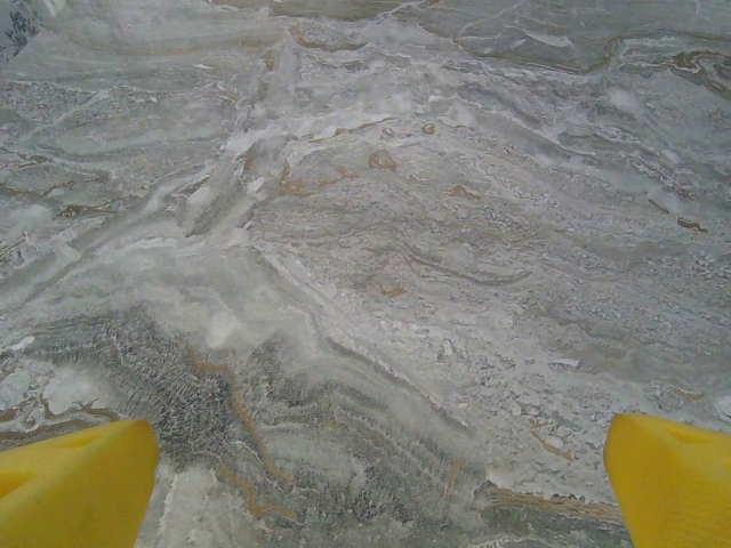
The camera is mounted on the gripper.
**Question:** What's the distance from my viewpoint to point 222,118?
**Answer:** Around 24.0 centimetres

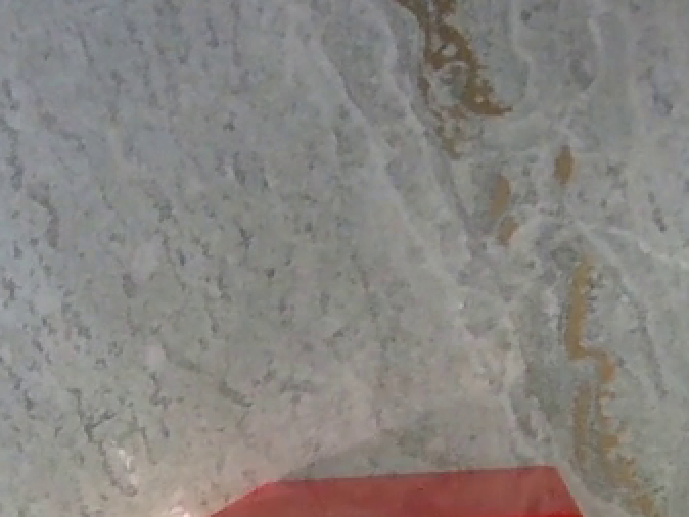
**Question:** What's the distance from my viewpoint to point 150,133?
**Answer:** Around 11.3 centimetres

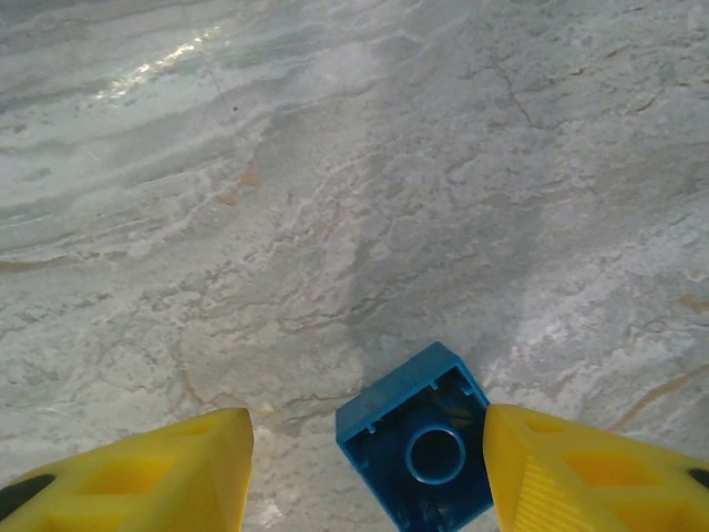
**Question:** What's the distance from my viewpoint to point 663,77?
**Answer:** Around 11.7 centimetres

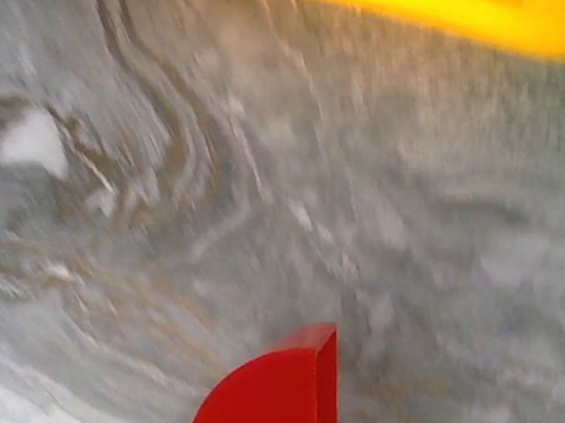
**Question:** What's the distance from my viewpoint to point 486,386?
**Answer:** Around 13.8 centimetres

